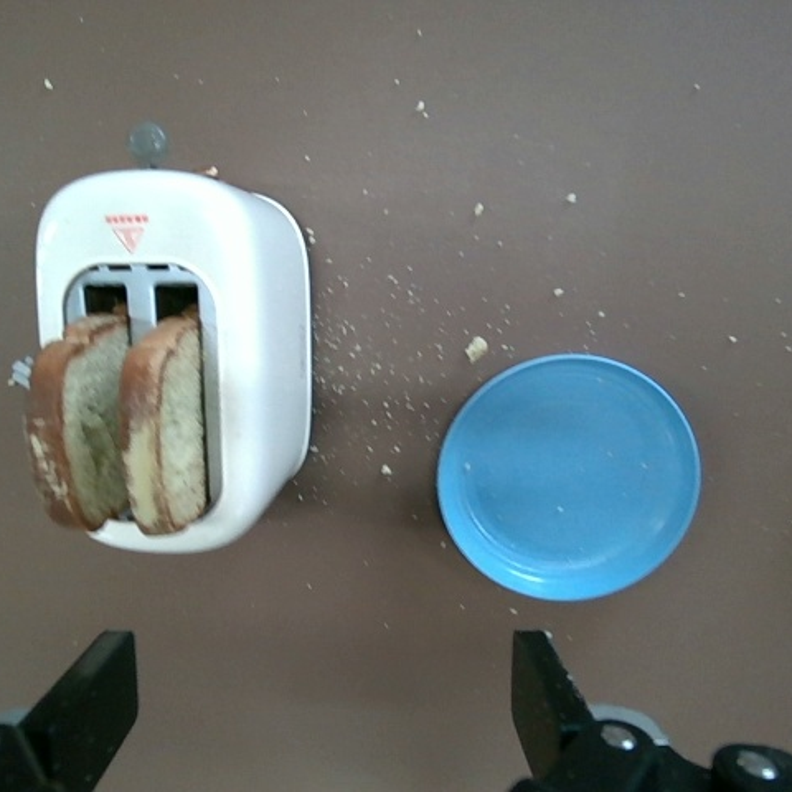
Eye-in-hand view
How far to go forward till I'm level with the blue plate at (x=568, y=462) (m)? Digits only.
0.343
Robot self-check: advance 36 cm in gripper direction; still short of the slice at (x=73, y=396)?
no
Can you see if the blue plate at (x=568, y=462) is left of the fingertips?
no
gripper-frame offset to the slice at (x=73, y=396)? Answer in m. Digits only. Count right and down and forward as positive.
[-0.131, -0.053, 0.147]
